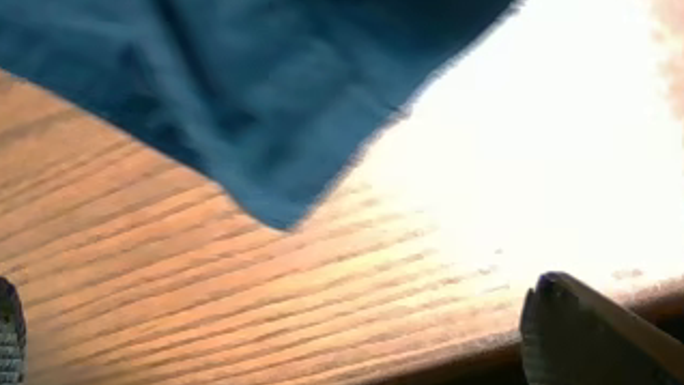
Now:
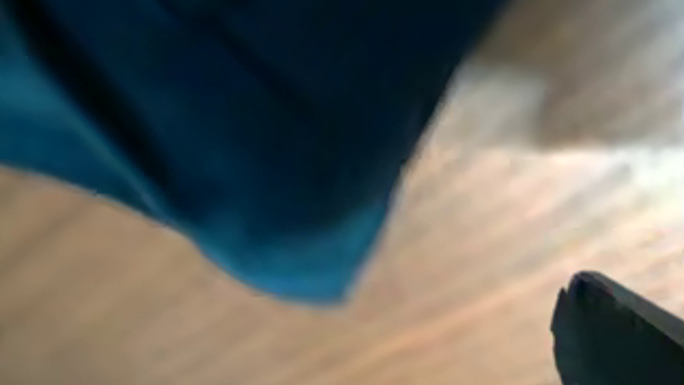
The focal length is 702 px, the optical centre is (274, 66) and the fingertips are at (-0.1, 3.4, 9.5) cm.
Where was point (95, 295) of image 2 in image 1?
[20, 204]
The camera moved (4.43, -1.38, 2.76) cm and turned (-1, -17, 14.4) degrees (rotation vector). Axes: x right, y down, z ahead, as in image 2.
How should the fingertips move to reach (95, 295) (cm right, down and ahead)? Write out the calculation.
In image 1: (20, 204)
Lens distortion: small
Corrected for the turn = (20, 204) rotated by (1, 17, -14.4) degrees = (275, 215)
Shift in x = 275 - 95 = 180 px
Pixels from centre = 275 - 274 = 1 px
Depth = (focal length * move right - pixels from centre * move ahead) / shift = (702 * 4.43 - 1 * 2.76) / 180 = (3109.86 - 2.76) / 180 = 3107.1 / 180 = 17.3 cm
Right of the camera = (x - centre x) * depth / focal length = (95 - 274) * 17.3 / 702 = -4.4 cm
Down from the camera = (y - centre y) * depth / focal length = (295 - 66) * 17.3 / 702 = 5.6 cm
From the fingertips = (right, down, depth) - fingertips = (-4.4, 5.6, 17.3) - (-0.1, 3.4, 9.5) = (-4.3, 2.2, 7.8) cm
Between the fingers? no
